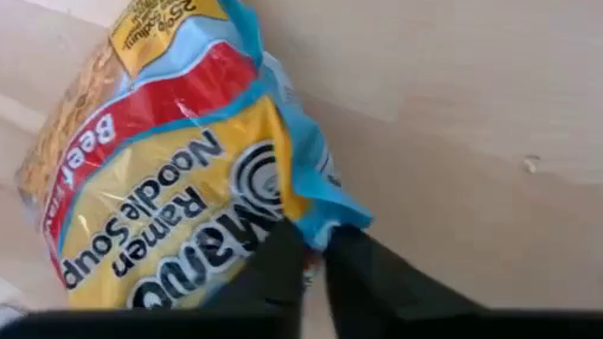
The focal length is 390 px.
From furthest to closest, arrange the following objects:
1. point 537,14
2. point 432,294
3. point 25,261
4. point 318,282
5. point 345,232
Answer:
1. point 25,261
2. point 318,282
3. point 537,14
4. point 345,232
5. point 432,294

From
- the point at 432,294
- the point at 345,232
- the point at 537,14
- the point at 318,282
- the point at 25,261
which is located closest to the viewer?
the point at 432,294

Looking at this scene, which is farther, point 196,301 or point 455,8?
point 455,8

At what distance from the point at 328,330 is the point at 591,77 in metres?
0.118

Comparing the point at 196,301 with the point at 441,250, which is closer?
the point at 196,301

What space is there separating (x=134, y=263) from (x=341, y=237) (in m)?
0.057

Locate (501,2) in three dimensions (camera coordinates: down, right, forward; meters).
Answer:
(-0.050, 0.060, 0.118)

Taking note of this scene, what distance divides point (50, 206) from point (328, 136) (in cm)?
9.4

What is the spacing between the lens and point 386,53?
129mm

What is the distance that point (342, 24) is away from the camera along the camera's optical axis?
13.2 centimetres

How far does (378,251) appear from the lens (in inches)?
3.22

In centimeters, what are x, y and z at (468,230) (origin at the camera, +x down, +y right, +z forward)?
(2.0, 5.4, 12.8)

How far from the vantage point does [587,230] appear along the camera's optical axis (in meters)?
0.119

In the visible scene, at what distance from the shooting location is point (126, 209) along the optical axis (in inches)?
4.13

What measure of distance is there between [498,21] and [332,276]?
3.59 inches

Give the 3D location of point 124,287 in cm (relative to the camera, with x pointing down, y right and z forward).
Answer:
(3.2, -4.9, 10.4)

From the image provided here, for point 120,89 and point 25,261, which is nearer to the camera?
point 120,89

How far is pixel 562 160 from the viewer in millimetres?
119

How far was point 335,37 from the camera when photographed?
13.3 centimetres

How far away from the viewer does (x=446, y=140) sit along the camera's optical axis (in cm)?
12.7

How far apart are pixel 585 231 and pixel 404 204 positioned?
0.053 meters

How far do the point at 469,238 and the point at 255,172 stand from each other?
7.7 cm

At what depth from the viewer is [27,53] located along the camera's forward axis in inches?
6.89
